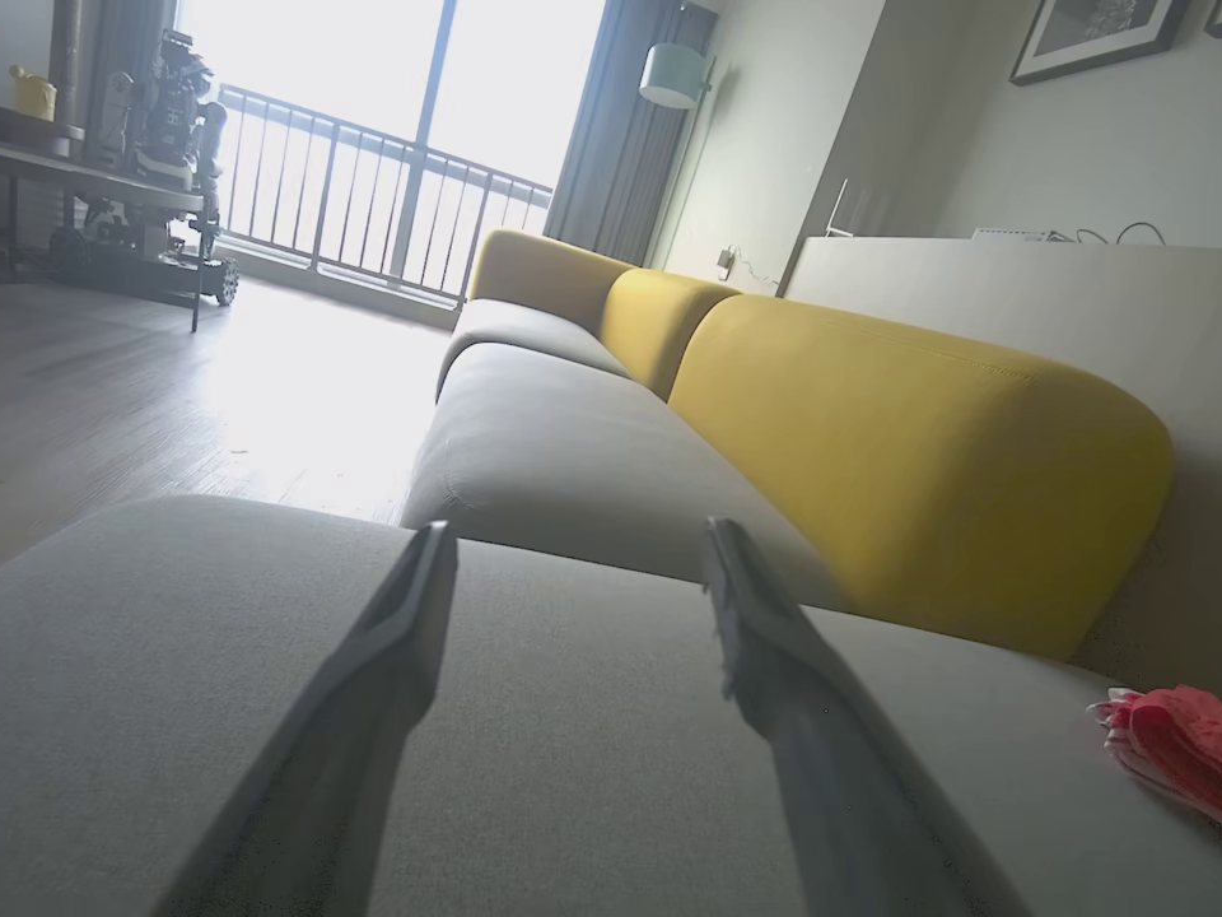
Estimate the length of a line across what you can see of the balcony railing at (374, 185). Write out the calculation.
Real span ≈ 76.0 cm
Edges: (348, 270), (390, 135)
Span in the image = √((390 − 348)² + (270 − 135)²) = 141 px
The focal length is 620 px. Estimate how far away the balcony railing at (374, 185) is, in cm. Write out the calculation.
Depth = focal length × real span / span in the image = 620 × 76.0 / 141 = 334.2 cm
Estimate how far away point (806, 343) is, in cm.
112.1
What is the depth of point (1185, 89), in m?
1.06
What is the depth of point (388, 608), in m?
0.09
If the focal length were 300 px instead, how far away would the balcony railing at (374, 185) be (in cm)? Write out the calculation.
Depth = focal length × real span / span in the image = 300 × 76.0 / 141 = 161.7 cm
